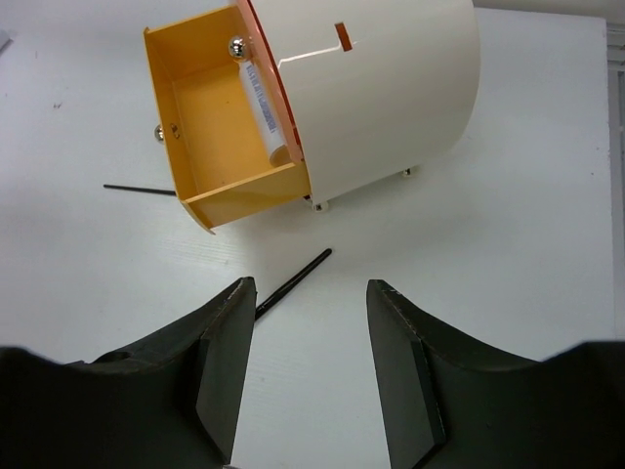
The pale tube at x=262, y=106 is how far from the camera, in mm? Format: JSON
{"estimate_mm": 392}

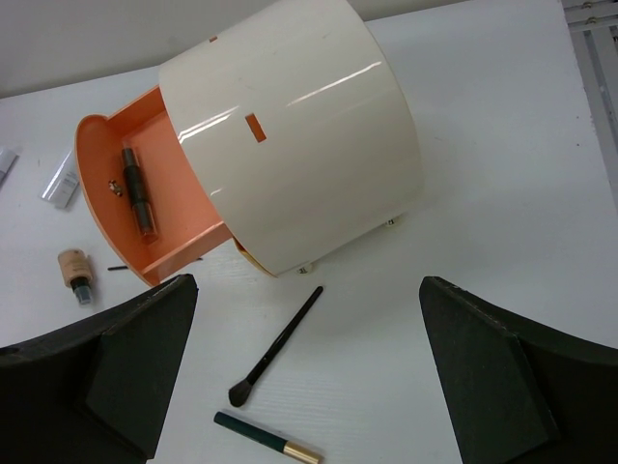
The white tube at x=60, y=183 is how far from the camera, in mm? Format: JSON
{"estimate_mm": 637}

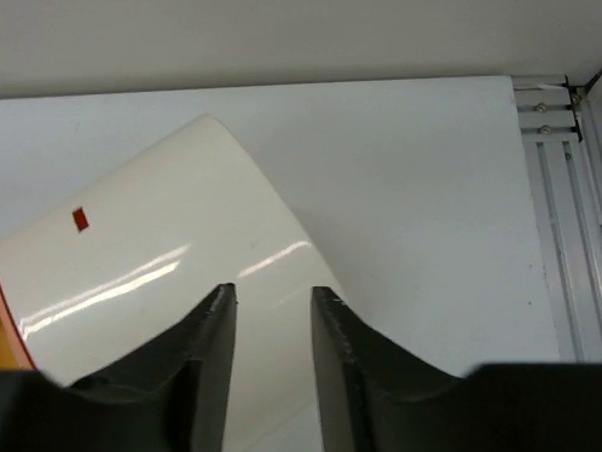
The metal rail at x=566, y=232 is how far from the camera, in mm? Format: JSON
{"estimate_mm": 540}

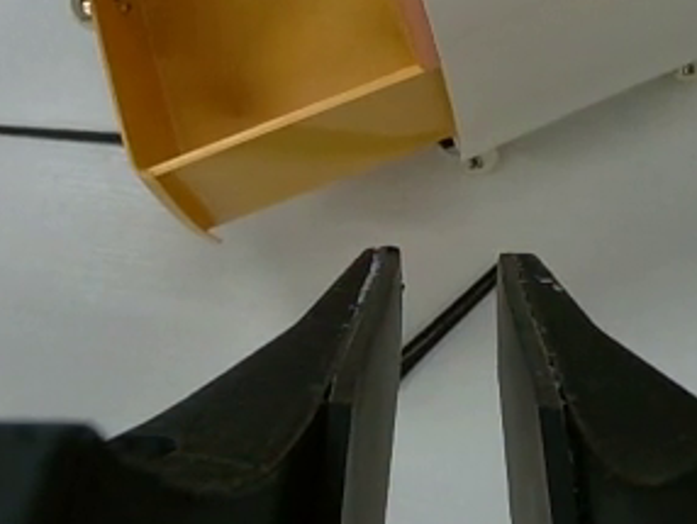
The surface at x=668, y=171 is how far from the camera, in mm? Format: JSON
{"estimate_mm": 483}

